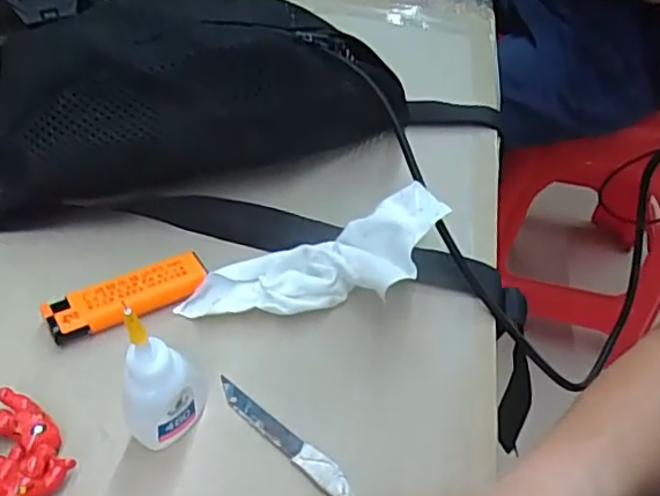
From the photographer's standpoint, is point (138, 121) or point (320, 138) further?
point (320, 138)

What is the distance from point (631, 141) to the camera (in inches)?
38.24

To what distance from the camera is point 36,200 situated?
359 mm

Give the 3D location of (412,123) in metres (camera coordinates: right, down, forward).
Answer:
(0.058, -0.088, 0.469)

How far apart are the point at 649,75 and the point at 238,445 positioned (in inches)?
31.25

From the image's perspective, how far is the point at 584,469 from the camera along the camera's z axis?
0.865ft

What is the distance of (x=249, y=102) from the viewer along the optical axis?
367 mm

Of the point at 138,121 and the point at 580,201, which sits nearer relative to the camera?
the point at 138,121

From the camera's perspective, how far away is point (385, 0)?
0.618 metres

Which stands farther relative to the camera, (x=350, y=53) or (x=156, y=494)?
(x=350, y=53)

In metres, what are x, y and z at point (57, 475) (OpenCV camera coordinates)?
(-0.111, 0.093, 0.267)

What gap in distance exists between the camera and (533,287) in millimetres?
1188

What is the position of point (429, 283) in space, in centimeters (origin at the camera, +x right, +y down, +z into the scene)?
(5.5, 2.0, 36.8)

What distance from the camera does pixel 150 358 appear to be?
246 millimetres

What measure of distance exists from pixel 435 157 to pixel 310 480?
0.263 metres

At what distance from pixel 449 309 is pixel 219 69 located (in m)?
0.178

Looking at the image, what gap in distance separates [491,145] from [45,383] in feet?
1.064

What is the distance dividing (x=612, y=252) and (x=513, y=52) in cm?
70.0

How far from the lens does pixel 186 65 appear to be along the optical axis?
0.348 metres

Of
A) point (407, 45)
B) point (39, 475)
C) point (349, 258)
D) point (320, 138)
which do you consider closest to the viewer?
point (39, 475)

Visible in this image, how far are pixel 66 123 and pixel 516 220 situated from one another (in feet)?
2.806

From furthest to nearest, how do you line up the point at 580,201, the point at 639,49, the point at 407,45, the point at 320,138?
the point at 580,201
the point at 639,49
the point at 407,45
the point at 320,138

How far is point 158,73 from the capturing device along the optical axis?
13.62 inches
